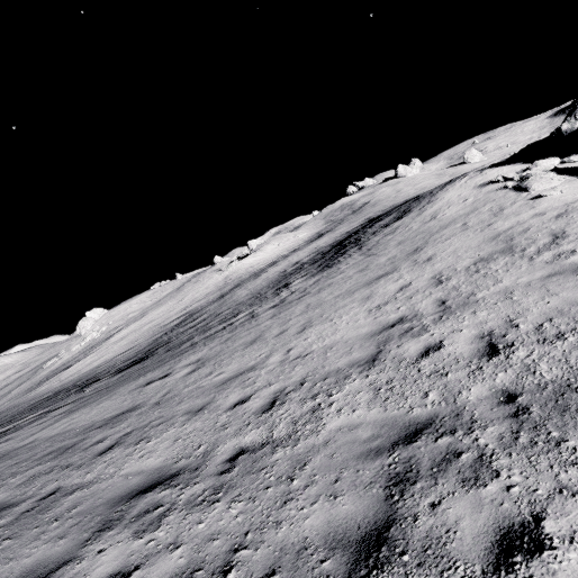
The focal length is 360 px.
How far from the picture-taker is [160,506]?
5.16m

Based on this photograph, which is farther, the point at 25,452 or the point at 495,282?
the point at 25,452

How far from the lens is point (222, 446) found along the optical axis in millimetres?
6328

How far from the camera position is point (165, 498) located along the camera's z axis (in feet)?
17.4

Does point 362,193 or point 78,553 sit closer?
point 78,553

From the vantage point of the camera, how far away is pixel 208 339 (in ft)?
55.0

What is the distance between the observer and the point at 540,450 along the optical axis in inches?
144

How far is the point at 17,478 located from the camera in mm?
8695

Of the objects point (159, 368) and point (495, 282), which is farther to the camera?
point (159, 368)

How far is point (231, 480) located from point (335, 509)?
75.3 inches

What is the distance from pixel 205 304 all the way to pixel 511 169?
26781 mm

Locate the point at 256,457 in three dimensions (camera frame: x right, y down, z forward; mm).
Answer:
(-496, 2610, 5592)

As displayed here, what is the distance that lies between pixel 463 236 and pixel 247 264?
34598mm

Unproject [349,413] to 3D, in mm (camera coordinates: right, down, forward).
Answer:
(975, 2015, 5827)

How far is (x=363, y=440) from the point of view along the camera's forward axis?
4999 mm

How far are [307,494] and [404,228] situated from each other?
16.2 metres

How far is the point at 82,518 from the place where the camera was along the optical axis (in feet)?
18.2

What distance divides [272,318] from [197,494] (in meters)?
9.22

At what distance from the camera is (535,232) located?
10.3 metres

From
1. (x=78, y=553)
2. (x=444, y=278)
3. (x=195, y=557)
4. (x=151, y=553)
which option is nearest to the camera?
(x=195, y=557)

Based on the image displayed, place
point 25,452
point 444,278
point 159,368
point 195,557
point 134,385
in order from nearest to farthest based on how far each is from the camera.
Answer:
point 195,557, point 444,278, point 25,452, point 134,385, point 159,368

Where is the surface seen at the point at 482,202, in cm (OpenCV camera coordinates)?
(848, -375, 1567)

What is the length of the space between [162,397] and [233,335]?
4404 mm
